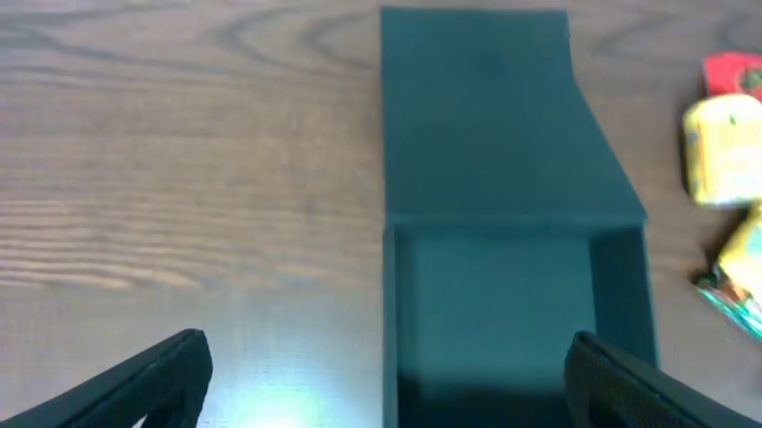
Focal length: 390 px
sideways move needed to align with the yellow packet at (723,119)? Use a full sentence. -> The side offset from the fingertips to the yellow packet at (723,119) works out to 307 millimetres to the right.
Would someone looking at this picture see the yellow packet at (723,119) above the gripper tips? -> Yes.
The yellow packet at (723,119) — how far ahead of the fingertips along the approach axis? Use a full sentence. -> Along where the gripper points, the separation between its tips and the yellow packet at (723,119) is 278 millimetres.
